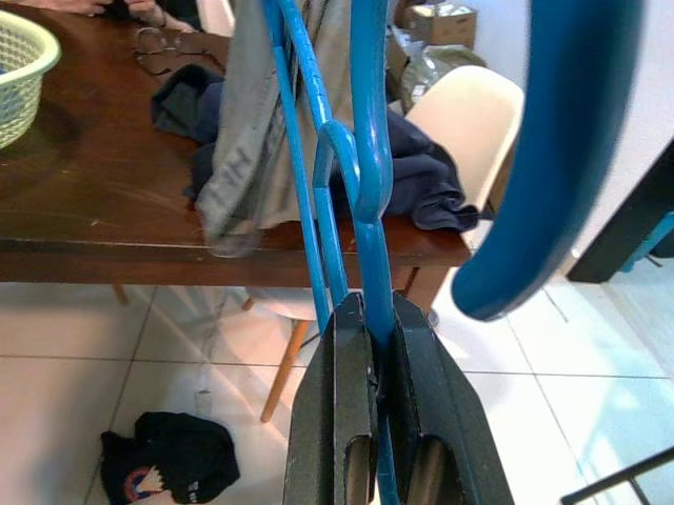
[INFO] line length the point at column 192, row 368 to the point at column 77, row 218 (cm): 68.6
[INFO] distance between the point at column 91, row 473 and the point at column 417, row 355 (cm): 98.2
[INFO] distance camera to the point at column 77, row 218 (cm): 39.8
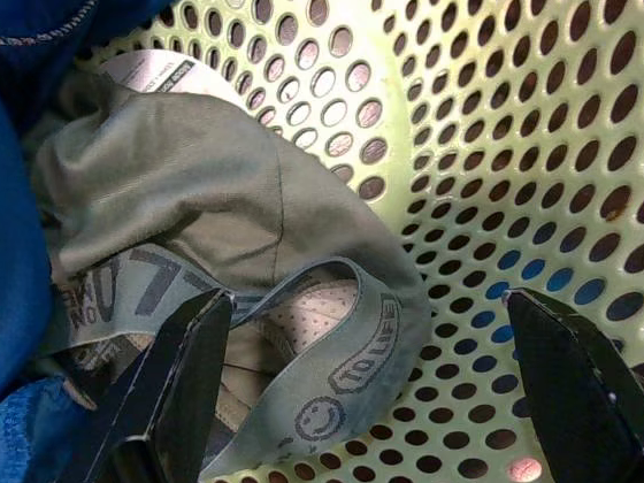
[INFO] line length the point at column 352, row 477 to the grey-green garment located at column 202, row 204 (cm): 10.4
[INFO] distance between the point at column 201, row 28 and the point at column 436, row 146 (cm): 11.5
[INFO] distance camera to the grey-green garment located at column 202, row 204 (cm): 16.2
